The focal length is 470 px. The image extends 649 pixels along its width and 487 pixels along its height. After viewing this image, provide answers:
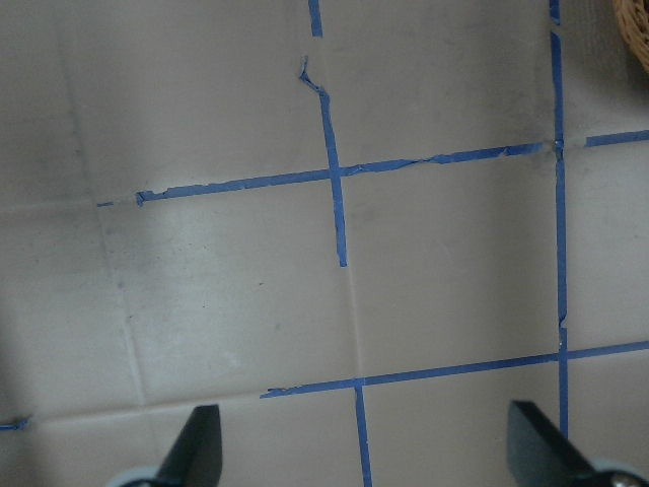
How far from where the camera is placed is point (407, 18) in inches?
18.13

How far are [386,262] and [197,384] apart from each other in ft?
0.83

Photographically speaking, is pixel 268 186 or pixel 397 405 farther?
pixel 397 405

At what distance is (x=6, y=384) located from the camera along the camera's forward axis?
1.717ft

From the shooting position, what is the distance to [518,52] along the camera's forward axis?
0.47 metres

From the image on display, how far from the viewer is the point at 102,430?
1.765ft

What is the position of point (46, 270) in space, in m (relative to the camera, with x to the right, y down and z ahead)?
(-0.304, 0.032, 0.499)

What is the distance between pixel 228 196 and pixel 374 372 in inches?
10.06

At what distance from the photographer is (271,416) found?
541mm

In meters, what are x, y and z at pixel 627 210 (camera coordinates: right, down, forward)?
(0.321, -0.032, 0.506)

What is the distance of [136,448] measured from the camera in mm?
544

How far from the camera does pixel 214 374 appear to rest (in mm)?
529

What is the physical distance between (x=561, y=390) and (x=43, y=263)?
59.7 centimetres

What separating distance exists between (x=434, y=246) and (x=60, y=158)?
0.40 m

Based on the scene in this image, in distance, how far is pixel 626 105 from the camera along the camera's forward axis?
48.4 cm

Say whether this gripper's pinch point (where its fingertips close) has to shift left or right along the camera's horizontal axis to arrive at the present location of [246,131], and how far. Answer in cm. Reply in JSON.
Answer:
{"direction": "left", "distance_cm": 9.6}

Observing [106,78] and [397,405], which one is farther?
[397,405]

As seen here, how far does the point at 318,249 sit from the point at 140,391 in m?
0.26

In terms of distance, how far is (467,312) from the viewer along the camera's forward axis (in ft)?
1.72

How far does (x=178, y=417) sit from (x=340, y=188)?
1.051 feet

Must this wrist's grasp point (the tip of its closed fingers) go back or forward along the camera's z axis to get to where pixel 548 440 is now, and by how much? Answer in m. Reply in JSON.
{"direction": "back", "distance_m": 0.040}

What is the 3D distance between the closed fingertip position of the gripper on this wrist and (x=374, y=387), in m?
0.40

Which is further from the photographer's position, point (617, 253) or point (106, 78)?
point (617, 253)

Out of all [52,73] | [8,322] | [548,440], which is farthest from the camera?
[8,322]

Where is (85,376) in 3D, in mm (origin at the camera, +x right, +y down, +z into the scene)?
(-275, 153, 524)

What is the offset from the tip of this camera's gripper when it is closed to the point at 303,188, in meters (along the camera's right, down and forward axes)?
(-0.039, -0.114, 0.331)

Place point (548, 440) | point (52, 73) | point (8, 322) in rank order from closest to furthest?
point (548, 440)
point (52, 73)
point (8, 322)
